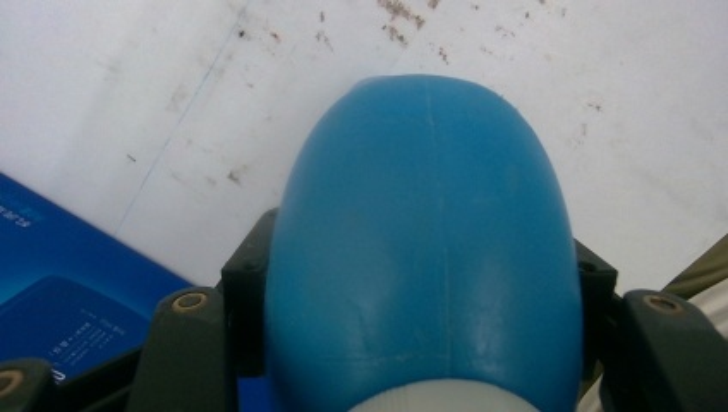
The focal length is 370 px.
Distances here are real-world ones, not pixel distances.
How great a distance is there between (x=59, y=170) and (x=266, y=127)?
0.125 m

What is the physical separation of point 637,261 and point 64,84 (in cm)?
35.2

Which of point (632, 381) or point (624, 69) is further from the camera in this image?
point (624, 69)

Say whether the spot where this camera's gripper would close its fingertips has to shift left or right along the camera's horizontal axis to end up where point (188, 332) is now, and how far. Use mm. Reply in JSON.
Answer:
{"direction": "left", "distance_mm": 40}

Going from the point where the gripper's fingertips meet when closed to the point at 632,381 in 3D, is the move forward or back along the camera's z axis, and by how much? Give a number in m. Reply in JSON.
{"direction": "back", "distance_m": 0.050}

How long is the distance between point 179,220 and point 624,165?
0.869 ft

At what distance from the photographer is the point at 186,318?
67 millimetres

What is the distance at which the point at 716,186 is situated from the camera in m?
0.220

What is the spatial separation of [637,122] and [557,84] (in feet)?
0.174

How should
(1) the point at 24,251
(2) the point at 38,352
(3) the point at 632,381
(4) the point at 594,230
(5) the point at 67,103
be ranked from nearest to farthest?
(3) the point at 632,381, (2) the point at 38,352, (1) the point at 24,251, (5) the point at 67,103, (4) the point at 594,230

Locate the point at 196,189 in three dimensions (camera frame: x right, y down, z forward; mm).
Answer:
(-98, -10, 218)

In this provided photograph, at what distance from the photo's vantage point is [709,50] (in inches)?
7.73

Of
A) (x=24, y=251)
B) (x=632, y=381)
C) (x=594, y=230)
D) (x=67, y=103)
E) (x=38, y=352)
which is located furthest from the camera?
(x=594, y=230)

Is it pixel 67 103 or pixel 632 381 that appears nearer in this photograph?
pixel 632 381

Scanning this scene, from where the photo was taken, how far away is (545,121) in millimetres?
206

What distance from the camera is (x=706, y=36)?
19.4 cm

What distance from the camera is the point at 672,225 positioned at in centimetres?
22.7

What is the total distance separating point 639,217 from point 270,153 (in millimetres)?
224

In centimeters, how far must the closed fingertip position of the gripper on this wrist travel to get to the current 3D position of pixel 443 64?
12.2

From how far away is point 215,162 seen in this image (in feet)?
0.699

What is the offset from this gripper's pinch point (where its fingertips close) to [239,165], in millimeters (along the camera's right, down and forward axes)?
(-81, -31, 100)

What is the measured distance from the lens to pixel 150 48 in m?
0.194

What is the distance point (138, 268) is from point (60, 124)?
9.1cm

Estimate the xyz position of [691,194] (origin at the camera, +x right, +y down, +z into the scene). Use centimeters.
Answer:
(19.6, -0.7, 22.1)

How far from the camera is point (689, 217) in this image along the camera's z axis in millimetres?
225

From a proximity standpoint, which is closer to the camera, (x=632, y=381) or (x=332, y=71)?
(x=632, y=381)

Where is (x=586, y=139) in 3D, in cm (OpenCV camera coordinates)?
(12.6, -3.8, 21.0)
